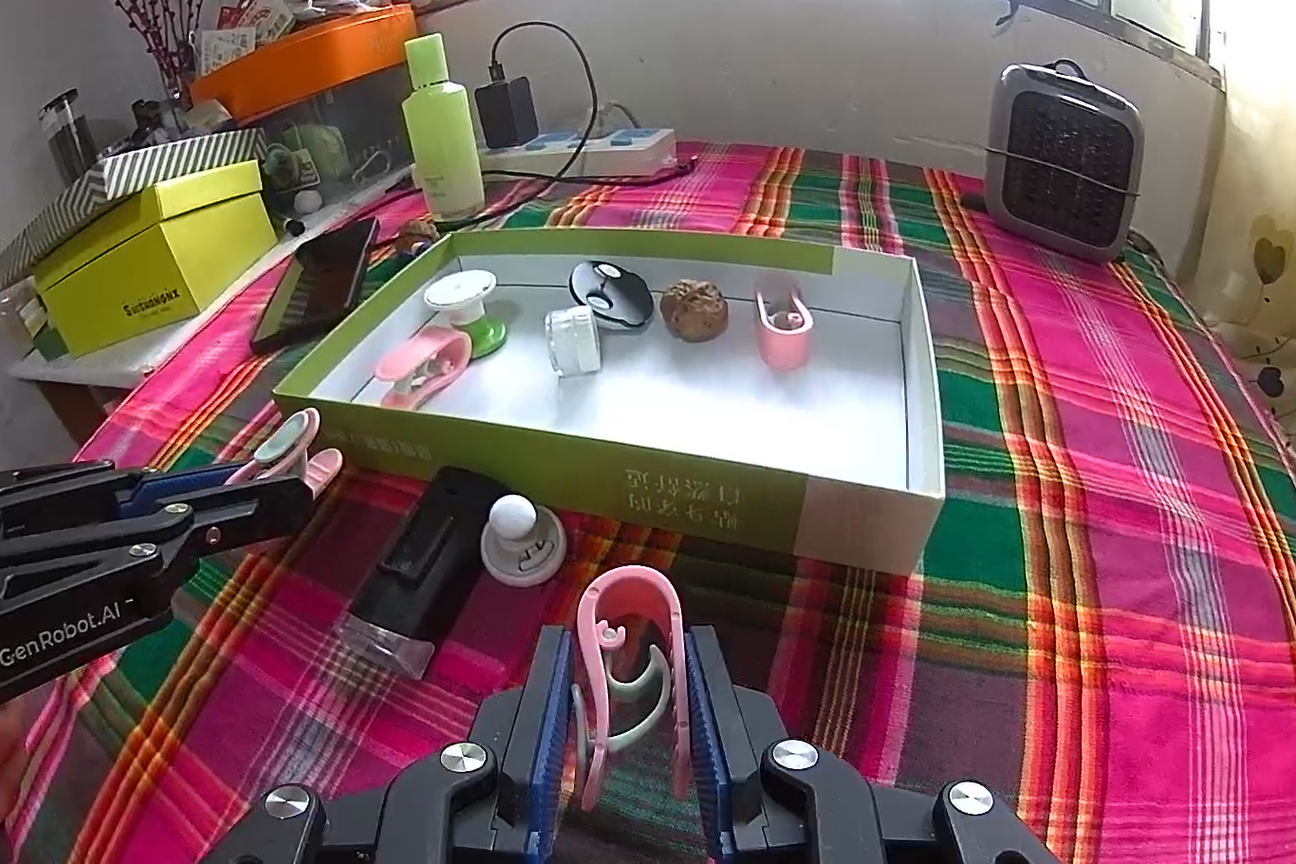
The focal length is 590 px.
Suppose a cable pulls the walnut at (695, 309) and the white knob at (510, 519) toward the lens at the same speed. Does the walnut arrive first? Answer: no
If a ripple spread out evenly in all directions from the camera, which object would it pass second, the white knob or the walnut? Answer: the walnut
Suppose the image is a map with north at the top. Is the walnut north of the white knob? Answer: yes
